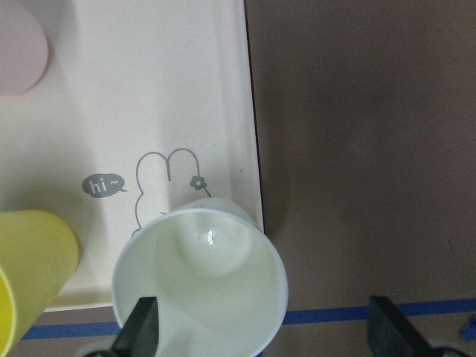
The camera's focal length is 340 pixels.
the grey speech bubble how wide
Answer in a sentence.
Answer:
I'd put it at 0.6 inches.
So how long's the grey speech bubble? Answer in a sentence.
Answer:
It comes to about 1.1 inches.
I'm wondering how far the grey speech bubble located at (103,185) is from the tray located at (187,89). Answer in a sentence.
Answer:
They're about 3.3 inches apart.
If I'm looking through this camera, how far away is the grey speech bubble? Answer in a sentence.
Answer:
I'd estimate 9.0 inches.
